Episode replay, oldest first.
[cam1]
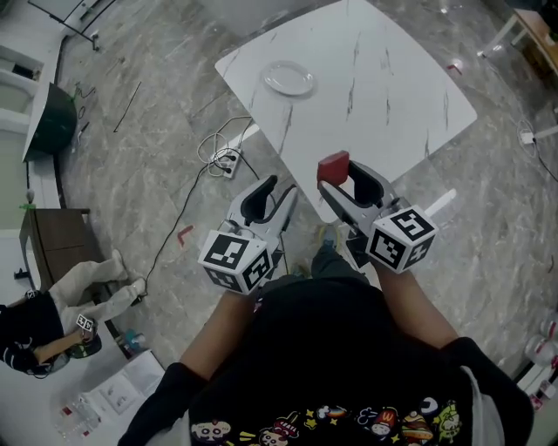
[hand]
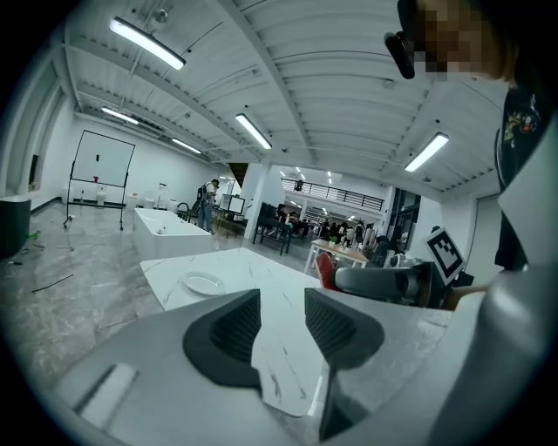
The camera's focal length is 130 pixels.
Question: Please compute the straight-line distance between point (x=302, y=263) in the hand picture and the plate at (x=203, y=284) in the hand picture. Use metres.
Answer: 3.25

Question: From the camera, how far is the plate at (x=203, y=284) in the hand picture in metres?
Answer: 0.43

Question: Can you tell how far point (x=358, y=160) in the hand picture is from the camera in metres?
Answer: 2.92

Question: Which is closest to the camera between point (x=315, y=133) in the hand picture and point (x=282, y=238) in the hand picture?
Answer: point (x=315, y=133) in the hand picture

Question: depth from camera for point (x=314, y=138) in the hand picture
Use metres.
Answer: 2.64

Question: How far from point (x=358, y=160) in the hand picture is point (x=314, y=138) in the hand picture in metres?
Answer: 1.30

